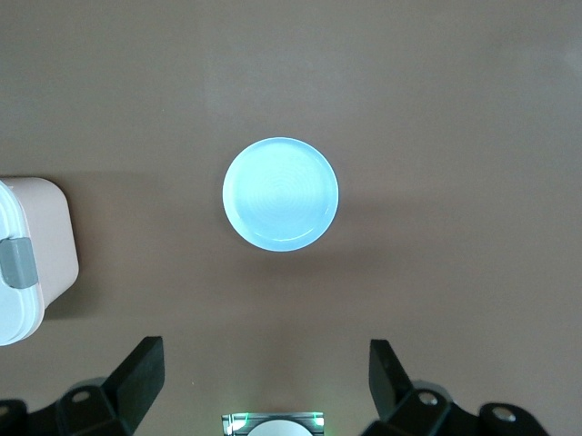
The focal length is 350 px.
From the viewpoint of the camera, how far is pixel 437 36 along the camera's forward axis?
1.726ft

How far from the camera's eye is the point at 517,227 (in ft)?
1.950

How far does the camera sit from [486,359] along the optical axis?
65.3 cm

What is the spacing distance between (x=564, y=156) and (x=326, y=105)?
0.396 meters

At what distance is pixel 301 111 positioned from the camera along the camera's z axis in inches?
21.66

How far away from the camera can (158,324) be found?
25.03 inches

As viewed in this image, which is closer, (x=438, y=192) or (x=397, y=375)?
(x=397, y=375)

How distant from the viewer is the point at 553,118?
55.3 centimetres

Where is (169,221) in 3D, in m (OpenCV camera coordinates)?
(-0.208, 0.003, 0.591)

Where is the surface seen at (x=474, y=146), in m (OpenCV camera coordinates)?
(0.291, -0.117, 0.563)

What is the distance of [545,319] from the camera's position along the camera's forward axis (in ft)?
2.082

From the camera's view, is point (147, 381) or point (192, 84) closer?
point (147, 381)

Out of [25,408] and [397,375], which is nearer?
[397,375]

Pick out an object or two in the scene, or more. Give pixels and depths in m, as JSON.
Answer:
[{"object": "light blue plate", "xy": [280, 193], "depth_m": 0.575}]

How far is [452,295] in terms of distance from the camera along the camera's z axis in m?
0.623

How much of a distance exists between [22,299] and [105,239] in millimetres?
165

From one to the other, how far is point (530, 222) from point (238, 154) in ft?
1.651

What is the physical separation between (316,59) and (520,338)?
2.009 ft
